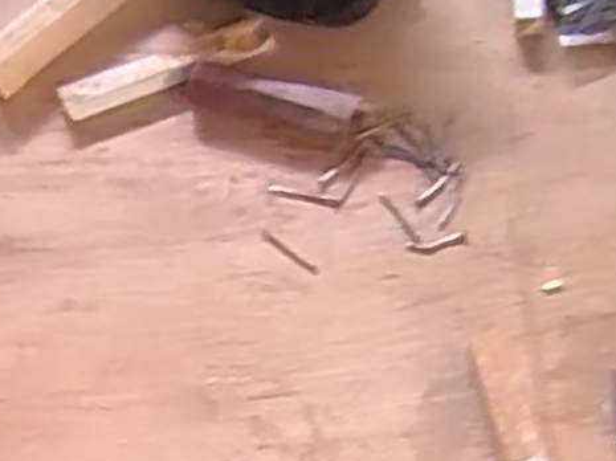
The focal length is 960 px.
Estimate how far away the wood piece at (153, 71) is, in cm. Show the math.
Endpoints: (60, 103), (268, 23)
Physical span ≈ 13.9 cm
Span in pixels = √((268 − 60)² + (103 − 23)²) = 223 px
Depth = focal length × physical span ÷ span in pixels = 960 × 13.9 ÷ 223 = 59.8 cm
